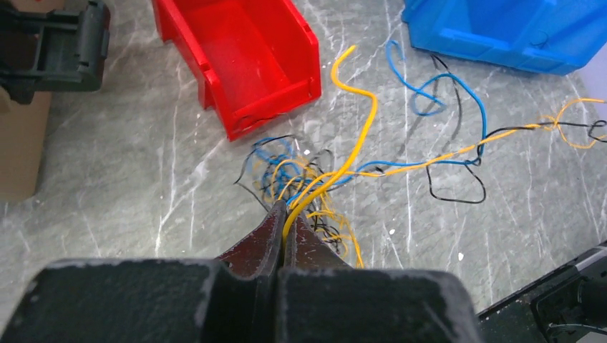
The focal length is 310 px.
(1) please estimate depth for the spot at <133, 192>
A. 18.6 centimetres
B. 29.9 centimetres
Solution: B
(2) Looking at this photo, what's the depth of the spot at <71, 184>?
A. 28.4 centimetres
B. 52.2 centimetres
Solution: A
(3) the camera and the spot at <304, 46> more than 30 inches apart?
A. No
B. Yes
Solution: A
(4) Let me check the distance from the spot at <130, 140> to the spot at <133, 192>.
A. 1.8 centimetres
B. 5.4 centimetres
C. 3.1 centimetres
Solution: B
